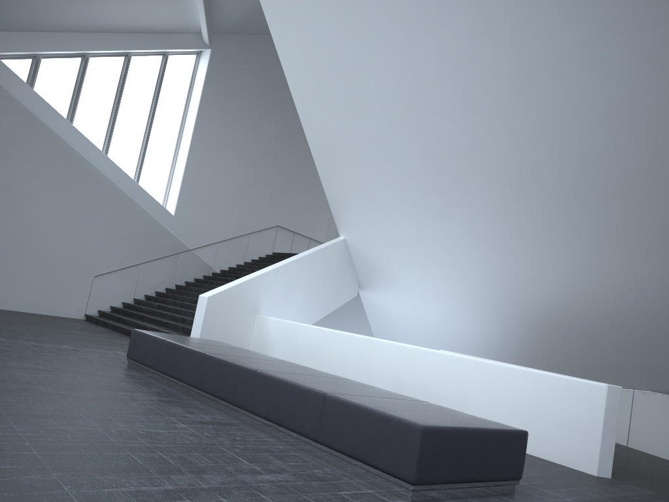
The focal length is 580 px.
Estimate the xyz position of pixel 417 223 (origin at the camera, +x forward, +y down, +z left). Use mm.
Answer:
(13118, -629, -1871)

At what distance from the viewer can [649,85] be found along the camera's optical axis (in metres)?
6.88

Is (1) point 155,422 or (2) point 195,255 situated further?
(2) point 195,255

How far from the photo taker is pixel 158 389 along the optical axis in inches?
283

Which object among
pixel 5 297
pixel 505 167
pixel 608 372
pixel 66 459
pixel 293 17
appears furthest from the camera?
pixel 5 297

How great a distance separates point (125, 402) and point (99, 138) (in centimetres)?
1322

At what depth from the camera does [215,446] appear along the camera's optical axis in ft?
16.0

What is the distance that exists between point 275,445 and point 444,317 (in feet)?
33.9

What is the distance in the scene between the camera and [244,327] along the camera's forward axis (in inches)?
504

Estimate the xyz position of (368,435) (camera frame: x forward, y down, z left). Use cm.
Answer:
(470, 149, -27)

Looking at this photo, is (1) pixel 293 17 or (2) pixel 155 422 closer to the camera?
(2) pixel 155 422

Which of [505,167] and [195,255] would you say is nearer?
[505,167]

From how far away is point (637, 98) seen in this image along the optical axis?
7.09 metres

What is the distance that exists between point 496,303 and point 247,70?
44.0 feet

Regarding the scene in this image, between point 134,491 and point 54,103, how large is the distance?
50.1 feet

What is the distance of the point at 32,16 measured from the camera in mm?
14242

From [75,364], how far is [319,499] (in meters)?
5.26

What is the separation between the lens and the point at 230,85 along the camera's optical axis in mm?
20631

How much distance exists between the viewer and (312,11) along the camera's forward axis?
36.6 feet

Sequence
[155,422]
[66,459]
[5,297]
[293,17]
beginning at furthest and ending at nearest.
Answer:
[5,297], [293,17], [155,422], [66,459]

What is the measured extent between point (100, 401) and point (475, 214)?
7716 mm

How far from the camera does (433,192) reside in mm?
11831

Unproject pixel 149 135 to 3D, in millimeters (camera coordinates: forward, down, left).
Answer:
(18665, -3715, 5946)
